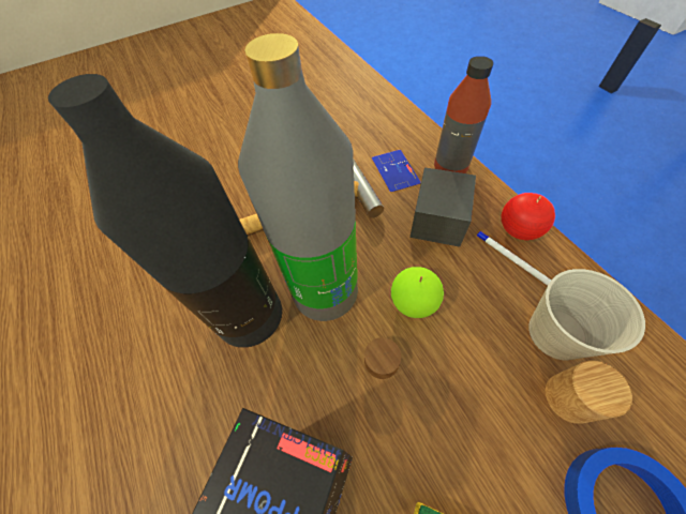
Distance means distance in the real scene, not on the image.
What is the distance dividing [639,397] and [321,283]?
1.205 feet

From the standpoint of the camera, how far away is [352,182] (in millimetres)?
266

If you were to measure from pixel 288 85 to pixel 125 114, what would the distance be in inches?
3.71

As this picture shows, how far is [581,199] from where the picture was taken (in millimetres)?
1429

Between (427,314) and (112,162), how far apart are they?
33.0 cm

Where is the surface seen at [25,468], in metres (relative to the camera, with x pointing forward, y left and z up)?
(0.361, 0.341, -0.227)

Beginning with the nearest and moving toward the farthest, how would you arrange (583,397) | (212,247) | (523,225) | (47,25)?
1. (212,247)
2. (583,397)
3. (523,225)
4. (47,25)

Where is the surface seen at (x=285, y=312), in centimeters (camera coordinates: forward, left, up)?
(44.0, 7.5, -7.2)

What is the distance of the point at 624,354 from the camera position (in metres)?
0.390

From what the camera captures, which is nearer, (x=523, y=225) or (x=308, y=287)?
(x=308, y=287)

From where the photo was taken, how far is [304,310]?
41.5 cm

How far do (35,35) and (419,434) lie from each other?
114.3 cm

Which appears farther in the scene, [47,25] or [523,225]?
[47,25]

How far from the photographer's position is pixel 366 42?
2.202 m

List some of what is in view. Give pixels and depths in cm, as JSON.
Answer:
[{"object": "cylinder", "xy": [382, 358], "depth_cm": 37.8}, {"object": "bottle", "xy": [465, 118], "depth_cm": 45.8}, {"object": "card", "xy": [396, 170], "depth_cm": 56.3}]

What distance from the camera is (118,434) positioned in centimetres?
37.4

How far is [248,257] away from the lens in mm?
310

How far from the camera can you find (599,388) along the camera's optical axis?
12.52 inches
